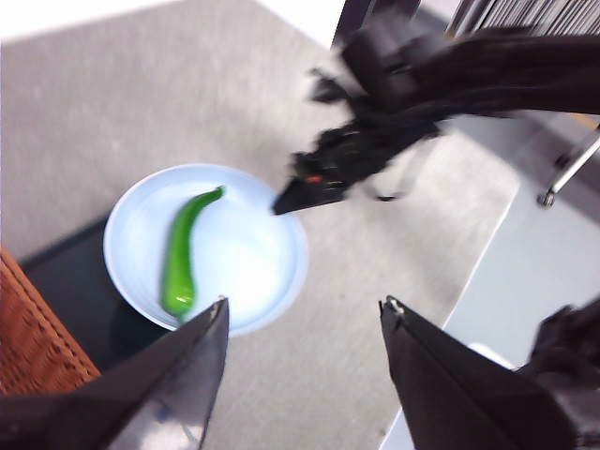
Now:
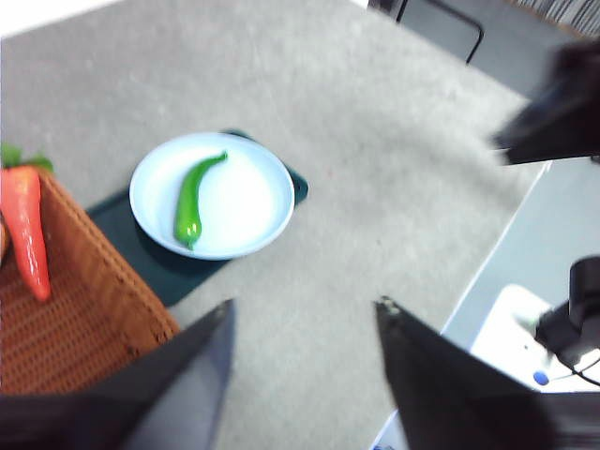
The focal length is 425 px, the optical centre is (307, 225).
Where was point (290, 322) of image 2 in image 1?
[247, 390]
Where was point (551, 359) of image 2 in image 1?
hidden
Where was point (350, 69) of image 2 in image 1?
[316, 111]
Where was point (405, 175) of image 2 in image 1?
[369, 224]
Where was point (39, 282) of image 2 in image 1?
out of view
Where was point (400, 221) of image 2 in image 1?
[364, 274]
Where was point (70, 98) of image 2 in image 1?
[13, 130]
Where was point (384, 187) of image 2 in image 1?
[349, 237]
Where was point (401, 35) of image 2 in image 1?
hidden
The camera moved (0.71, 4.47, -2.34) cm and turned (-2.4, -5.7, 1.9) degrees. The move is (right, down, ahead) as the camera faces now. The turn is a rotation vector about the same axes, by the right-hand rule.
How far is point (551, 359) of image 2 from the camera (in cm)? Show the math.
Same point in image 1: hidden, so can't triangulate
Depth ≈ 54.6 cm
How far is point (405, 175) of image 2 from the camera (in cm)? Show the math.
Same point in image 1: (369, 224)
Lens distortion: small
With the camera's turn undone = (369, 224) rotated by (2.4, 5.7, -1.9) degrees = (413, 203)
Shift in y = 203 - 175 = 28 px
Pixels from centre = 203 - 225 = -22 px
Depth = (focal length × move down - pixels from centre × move ahead) / shift = (425 × 4.47 - (-22) × (-2.34)) / 28 = (1899.75 - 51.48) / 28 = 1848.27 / 28 = 66.0 cm
